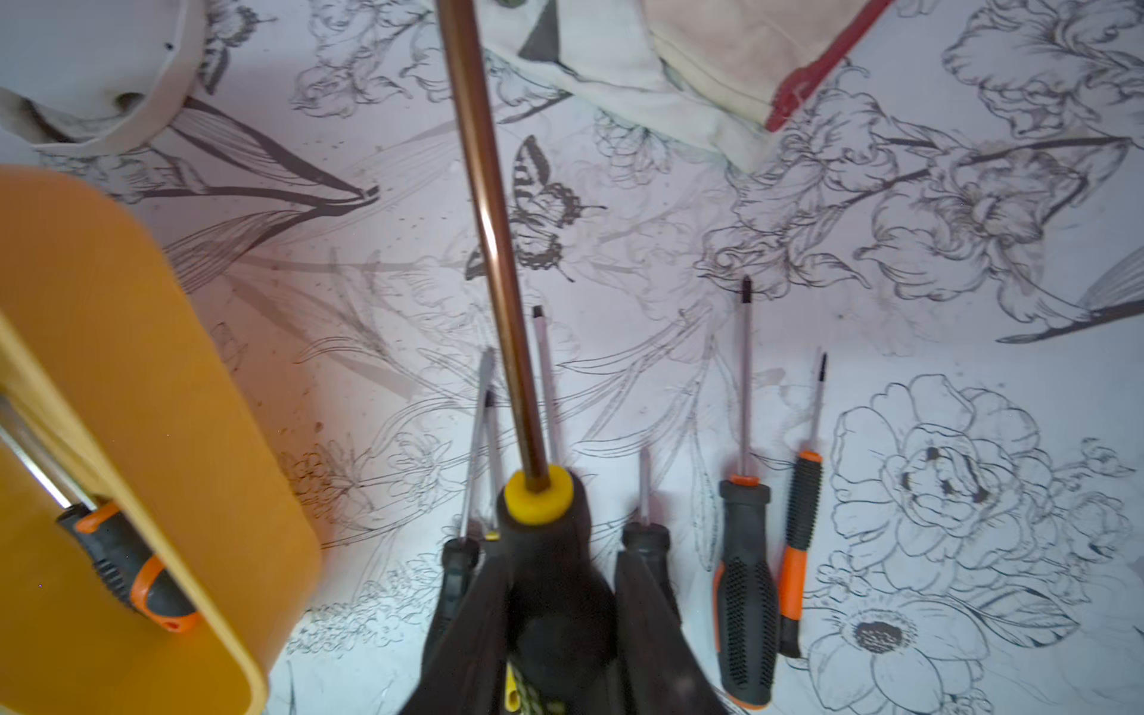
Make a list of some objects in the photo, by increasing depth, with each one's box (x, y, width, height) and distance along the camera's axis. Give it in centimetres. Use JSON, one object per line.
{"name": "black orange screwdriver", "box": [714, 278, 64, 432], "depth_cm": 19.2}
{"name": "black screwdriver", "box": [622, 446, 58, 175], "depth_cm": 20.3}
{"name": "black orange screwdriver", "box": [779, 352, 48, 306], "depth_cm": 20.7}
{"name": "black screwdriver", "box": [422, 349, 72, 323], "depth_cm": 21.7}
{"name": "white cloth", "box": [643, 0, 223, 124], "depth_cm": 22.1}
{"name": "white cloth", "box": [477, 0, 293, 172], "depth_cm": 23.1}

